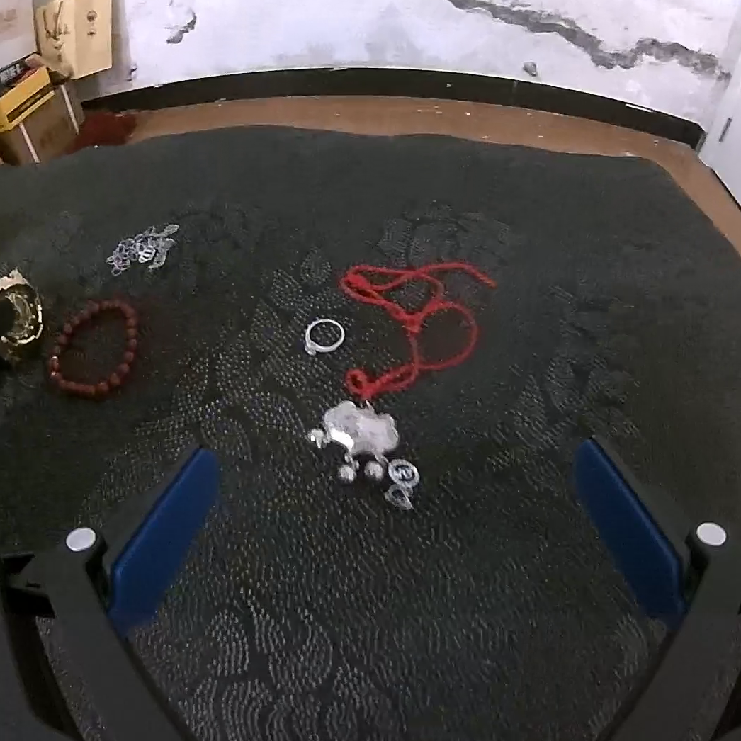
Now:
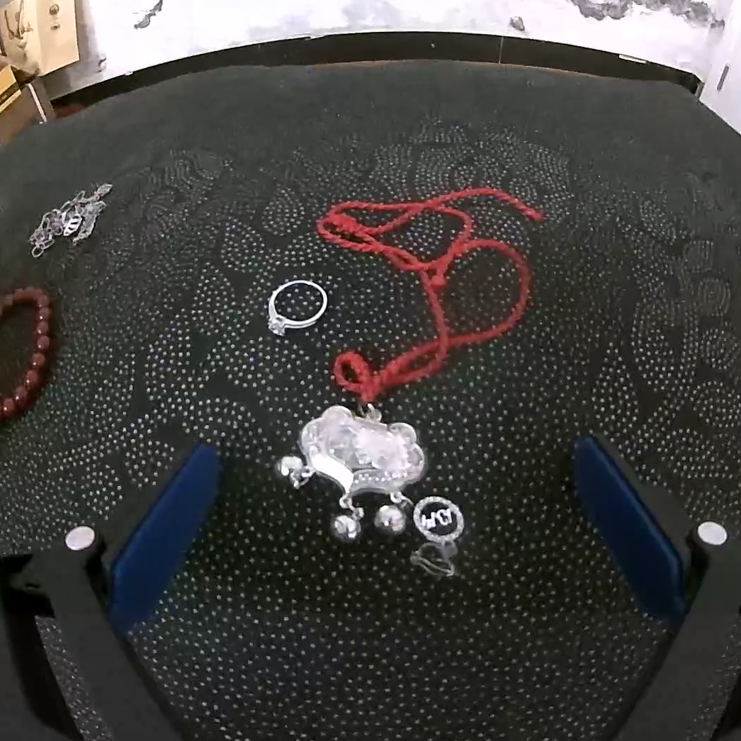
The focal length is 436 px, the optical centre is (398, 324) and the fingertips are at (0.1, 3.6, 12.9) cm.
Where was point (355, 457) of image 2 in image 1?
[357, 431]
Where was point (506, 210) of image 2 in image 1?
[470, 278]
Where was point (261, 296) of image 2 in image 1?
[299, 327]
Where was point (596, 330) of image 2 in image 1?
[521, 365]
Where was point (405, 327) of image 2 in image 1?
[393, 356]
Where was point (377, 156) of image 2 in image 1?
[385, 228]
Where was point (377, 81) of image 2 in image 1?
[387, 155]
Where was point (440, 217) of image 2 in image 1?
[424, 281]
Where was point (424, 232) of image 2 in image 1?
[412, 292]
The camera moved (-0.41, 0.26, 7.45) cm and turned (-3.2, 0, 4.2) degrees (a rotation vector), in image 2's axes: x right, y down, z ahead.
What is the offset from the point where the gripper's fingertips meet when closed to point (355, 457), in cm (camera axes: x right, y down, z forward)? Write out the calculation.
Same point in image 1: (357, 431)
Lens distortion: small
Without the rotation = (357, 431) rotated by (3.2, 0, -4.2) degrees = (364, 408)
Shift in y = 408 − 457 = -49 px
Pixels from centre = 408 − 324 = 84 px
Depth = (focal length × move down − pixels from centre × move ahead) / shift = (436 × 0.26 − 84 × 7.45) / (-49) = (113.36 − 625.8) / (-49) = -512.44 / (-49) = 10.5 cm
Right of the camera = (x − centre x) × depth / focal length = (355 − 398) × 10.5 / 436 = -1.0 cm
Down from the camera = (y − centre y) × depth / focal length = (457 − 324) × 10.5 / 436 = 3.2 cm
From the fingertips = (right, down, depth) − fingertips = (-1.0, 3.2, 10.5) − (0.1, 3.6, 12.9) = (-1.1, -0.4, -2.4) cm
Between the fingers? yes
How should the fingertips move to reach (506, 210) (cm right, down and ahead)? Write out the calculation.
Same point in image 1: (470, 278)
Lens distortion: too large to triangulate
Estimated depth ≈ 16.6 cm
Right of the camera ≈ 4.3 cm
Down from the camera ≈ -4.6 cm
From the fingertips = (right, down, depth) − fingertips = (4.3, -4.6, 16.6) − (0.1, 3.6, 12.9) = (4.2, -8.2, 3.7) cm
Between the fingers? no
